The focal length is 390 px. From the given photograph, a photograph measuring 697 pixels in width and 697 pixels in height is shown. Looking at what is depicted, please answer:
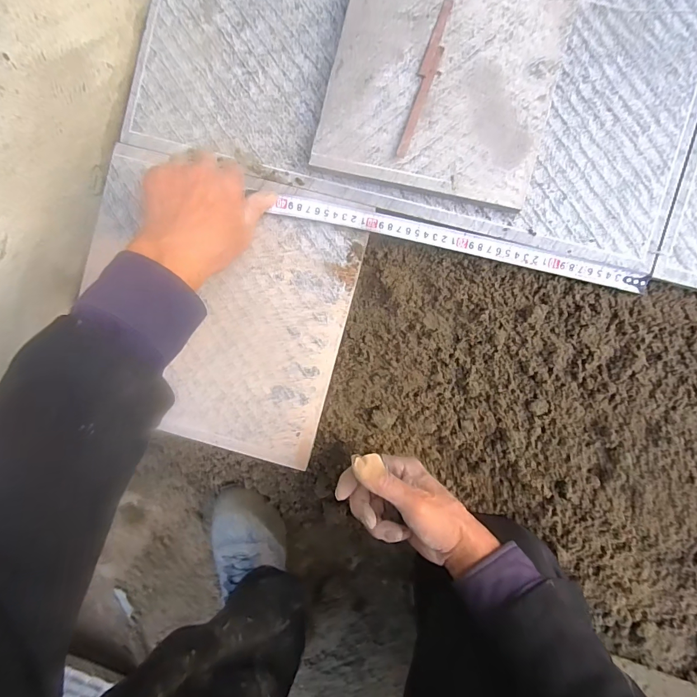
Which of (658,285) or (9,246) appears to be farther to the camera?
(658,285)

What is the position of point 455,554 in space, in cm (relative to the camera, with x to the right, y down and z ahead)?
(10.0, 19.2, 37.2)

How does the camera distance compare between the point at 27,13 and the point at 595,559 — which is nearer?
the point at 27,13

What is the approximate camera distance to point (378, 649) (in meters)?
0.584

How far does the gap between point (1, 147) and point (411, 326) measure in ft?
1.313

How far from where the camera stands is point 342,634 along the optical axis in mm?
595

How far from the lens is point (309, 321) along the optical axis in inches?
17.08

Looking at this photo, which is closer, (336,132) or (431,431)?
(336,132)

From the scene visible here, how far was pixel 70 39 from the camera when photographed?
351mm

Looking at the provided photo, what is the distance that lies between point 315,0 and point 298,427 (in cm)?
46.0

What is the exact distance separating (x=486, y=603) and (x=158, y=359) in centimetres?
34.7

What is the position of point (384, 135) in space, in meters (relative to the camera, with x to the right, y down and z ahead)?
(0.037, -0.220, 0.404)

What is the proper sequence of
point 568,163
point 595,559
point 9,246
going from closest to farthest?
point 9,246, point 568,163, point 595,559

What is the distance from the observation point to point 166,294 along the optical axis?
0.301m

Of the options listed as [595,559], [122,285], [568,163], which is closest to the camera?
[122,285]

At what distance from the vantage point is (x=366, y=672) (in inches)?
23.21

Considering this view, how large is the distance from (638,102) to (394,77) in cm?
25.4

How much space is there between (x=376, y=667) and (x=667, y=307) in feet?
2.019

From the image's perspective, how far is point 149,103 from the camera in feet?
1.417

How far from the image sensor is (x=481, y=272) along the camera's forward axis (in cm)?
43.3

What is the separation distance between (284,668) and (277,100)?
0.599 metres

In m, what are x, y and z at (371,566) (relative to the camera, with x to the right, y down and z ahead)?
(0.032, 0.307, 0.562)

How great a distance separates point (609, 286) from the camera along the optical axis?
0.430 m
